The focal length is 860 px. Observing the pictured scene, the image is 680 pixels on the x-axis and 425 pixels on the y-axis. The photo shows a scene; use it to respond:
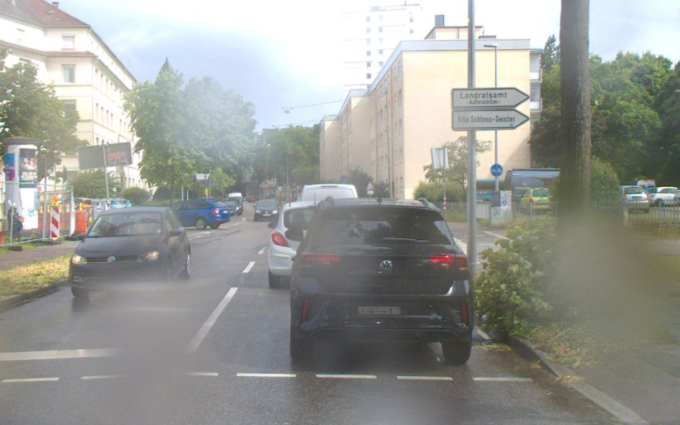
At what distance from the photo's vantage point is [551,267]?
9.84 metres

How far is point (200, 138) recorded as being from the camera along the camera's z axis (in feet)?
210

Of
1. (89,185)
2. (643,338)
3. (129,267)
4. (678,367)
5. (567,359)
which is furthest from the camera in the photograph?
(89,185)

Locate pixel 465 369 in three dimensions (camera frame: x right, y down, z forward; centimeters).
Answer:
(114, 137, 796)

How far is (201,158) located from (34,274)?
4794 cm

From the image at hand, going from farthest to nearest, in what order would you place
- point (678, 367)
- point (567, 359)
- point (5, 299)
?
1. point (5, 299)
2. point (567, 359)
3. point (678, 367)

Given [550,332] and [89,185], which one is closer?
[550,332]

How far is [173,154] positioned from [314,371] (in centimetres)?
5712

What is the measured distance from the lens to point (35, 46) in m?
74.4

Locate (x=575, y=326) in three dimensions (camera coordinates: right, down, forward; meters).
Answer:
(2.51, 1.16, 9.29)

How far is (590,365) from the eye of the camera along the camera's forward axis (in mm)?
8040

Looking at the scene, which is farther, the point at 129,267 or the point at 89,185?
the point at 89,185

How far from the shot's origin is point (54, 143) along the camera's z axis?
4921cm

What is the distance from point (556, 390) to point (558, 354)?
115 cm

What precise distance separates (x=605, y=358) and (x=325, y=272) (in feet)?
8.84

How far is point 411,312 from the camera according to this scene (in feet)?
25.7

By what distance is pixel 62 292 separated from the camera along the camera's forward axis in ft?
46.4

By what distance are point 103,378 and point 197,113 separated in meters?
56.5

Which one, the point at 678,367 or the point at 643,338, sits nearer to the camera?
the point at 678,367

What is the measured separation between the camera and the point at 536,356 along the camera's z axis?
8756mm

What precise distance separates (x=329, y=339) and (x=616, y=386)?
250cm

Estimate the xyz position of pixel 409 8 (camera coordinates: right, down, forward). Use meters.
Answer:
(1.25, -3.53, 15.69)

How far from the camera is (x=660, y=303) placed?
11.3 metres
